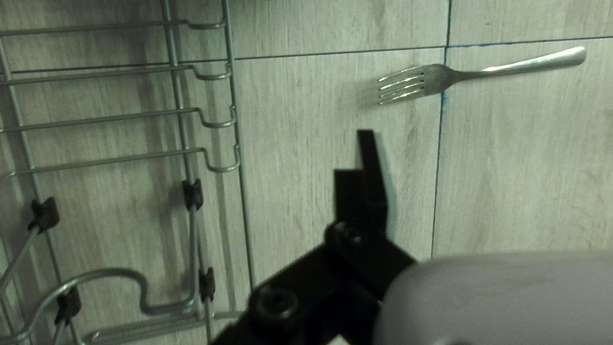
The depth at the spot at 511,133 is 36.7 cm.
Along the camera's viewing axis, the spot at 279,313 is 9.4 cm out.
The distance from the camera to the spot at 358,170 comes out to 12.6 cm.
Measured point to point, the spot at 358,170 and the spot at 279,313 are 4.7 cm apart.
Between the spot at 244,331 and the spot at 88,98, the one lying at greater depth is the spot at 88,98.
